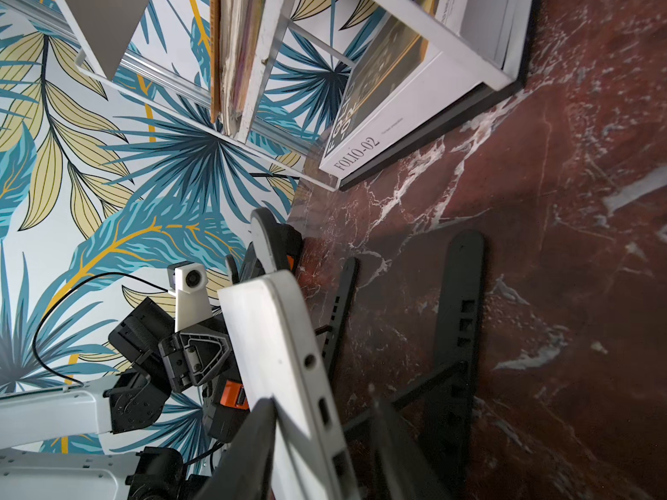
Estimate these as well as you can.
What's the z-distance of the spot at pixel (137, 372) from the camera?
~41.4 cm
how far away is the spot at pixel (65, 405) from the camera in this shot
~37.2 cm
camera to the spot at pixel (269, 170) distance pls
~89.0 cm
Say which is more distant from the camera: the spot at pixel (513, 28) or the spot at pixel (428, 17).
the spot at pixel (513, 28)
